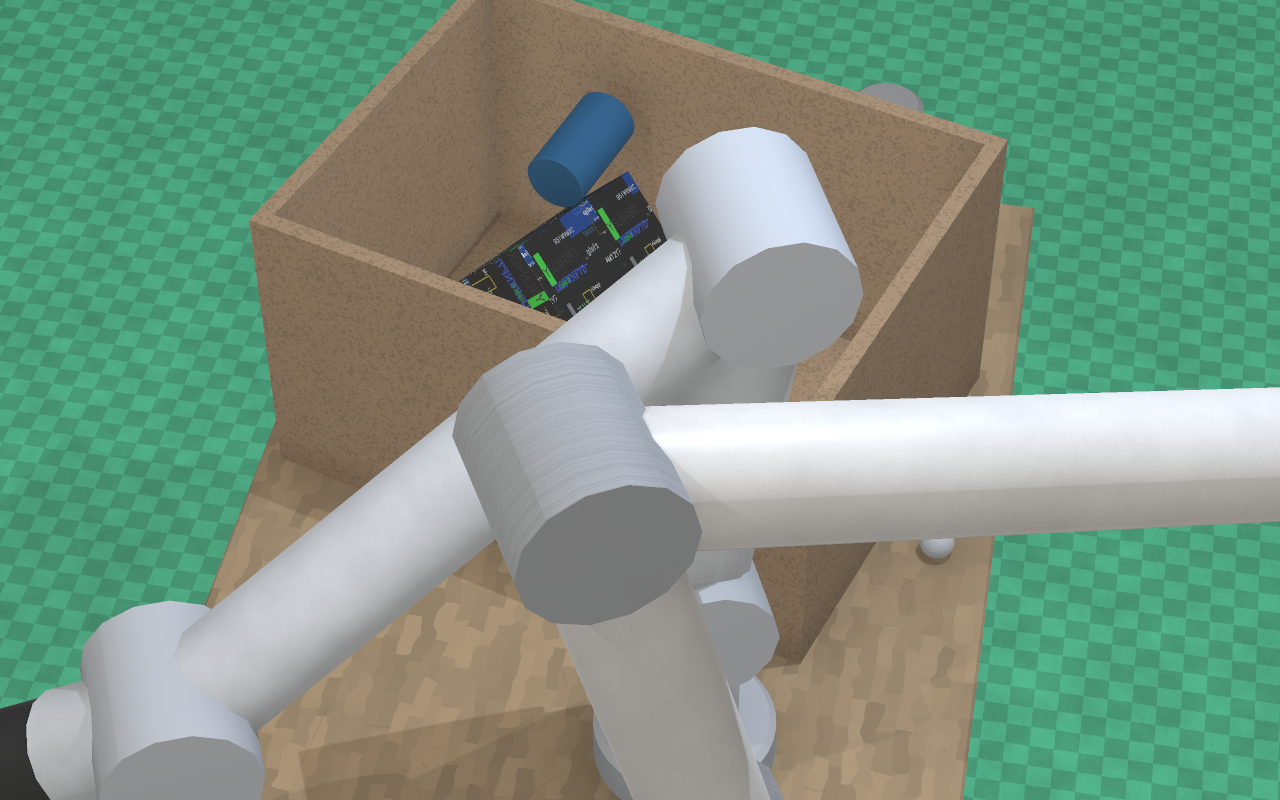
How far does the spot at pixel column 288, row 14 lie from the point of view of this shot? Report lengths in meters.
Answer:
3.46
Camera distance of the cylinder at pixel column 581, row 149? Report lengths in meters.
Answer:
1.88
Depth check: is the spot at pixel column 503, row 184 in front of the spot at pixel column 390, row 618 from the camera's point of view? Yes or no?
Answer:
No.
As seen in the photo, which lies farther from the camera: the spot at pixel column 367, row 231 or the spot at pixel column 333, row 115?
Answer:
spot at pixel column 333, row 115
